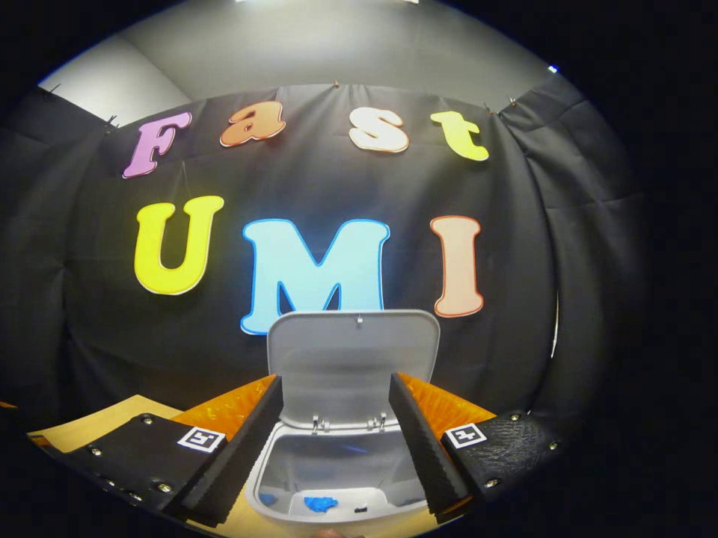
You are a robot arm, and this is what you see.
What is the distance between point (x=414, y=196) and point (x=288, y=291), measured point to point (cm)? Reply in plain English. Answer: My estimate is 41.0 cm.
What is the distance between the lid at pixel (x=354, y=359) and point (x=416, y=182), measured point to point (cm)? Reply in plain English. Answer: My estimate is 53.6 cm.
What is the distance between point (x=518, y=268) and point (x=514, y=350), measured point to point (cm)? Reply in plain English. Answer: My estimate is 28.0 cm.
